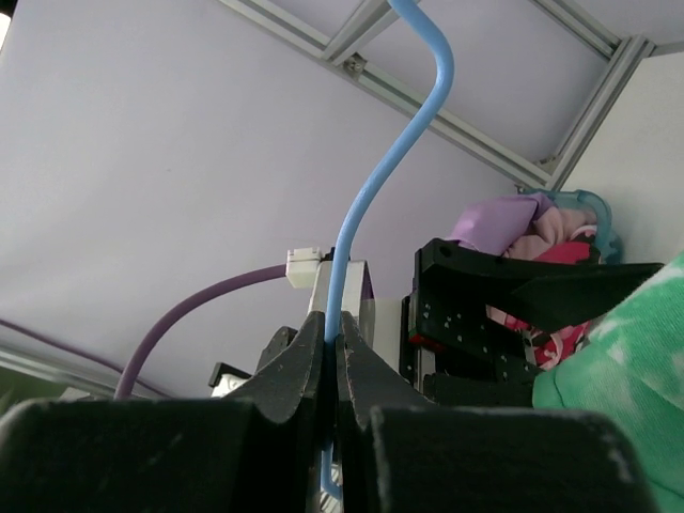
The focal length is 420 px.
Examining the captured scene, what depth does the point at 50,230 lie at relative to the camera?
2.294 feet

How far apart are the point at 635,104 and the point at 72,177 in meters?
0.941

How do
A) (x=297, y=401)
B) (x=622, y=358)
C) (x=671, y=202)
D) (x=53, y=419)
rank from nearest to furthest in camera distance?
(x=53, y=419)
(x=297, y=401)
(x=622, y=358)
(x=671, y=202)

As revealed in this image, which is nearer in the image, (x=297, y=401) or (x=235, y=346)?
(x=297, y=401)

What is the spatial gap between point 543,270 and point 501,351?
4.8cm

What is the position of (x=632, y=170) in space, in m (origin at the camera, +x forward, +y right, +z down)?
(0.643, 0.451, -0.139)

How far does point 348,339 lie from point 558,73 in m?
0.855

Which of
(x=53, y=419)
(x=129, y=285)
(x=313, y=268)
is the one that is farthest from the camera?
(x=129, y=285)

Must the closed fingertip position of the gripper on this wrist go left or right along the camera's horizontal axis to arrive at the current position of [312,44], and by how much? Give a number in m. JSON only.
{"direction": "left", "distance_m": 0.042}

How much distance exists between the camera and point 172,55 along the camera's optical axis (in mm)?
651

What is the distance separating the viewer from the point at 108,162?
0.684 metres

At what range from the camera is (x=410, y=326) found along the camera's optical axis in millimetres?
215

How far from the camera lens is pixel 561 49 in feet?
2.486

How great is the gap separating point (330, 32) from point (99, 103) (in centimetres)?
38.3

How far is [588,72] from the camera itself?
30.69 inches

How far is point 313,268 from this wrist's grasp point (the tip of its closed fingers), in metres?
0.050

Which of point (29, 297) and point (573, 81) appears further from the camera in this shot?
point (573, 81)

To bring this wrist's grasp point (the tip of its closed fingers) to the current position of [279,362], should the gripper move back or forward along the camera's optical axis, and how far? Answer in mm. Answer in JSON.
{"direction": "back", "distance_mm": 54}

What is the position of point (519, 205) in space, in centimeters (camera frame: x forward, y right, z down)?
(59.5, 25.4, -7.8)

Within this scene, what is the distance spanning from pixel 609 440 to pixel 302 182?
2.432 feet

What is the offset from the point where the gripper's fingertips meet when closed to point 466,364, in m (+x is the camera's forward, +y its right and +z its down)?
(0.062, 0.067, 0.033)

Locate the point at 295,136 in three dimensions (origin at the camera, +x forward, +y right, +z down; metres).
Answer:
(0.722, -0.080, -0.214)

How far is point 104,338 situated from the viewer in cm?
77.6

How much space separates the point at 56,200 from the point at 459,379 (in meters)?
0.741

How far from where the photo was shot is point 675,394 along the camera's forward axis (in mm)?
125

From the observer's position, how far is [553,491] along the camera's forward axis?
29 mm

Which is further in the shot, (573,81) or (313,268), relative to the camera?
(573,81)
